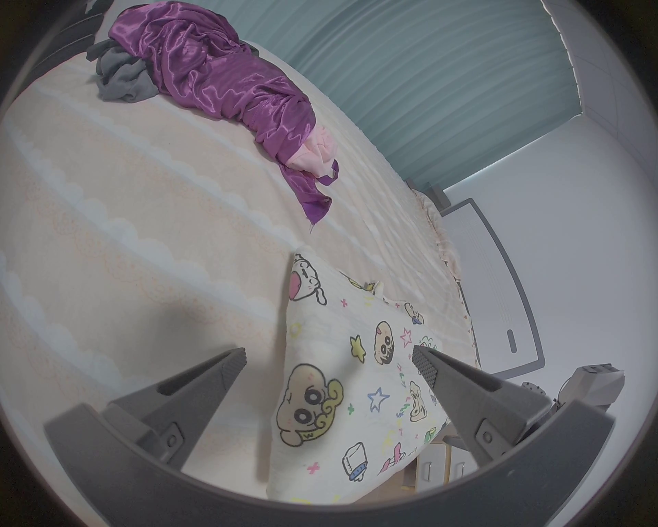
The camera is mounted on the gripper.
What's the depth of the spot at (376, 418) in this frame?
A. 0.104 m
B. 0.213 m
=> A. 0.104 m
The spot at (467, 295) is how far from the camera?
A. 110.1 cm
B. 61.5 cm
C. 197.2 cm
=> A. 110.1 cm
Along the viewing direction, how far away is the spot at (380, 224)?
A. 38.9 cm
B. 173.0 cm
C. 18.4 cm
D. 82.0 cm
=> A. 38.9 cm
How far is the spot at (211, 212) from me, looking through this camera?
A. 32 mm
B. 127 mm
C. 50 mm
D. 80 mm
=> B. 127 mm
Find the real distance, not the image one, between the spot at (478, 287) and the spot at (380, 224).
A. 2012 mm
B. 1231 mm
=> B. 1231 mm
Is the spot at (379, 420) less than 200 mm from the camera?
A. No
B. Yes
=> B. Yes
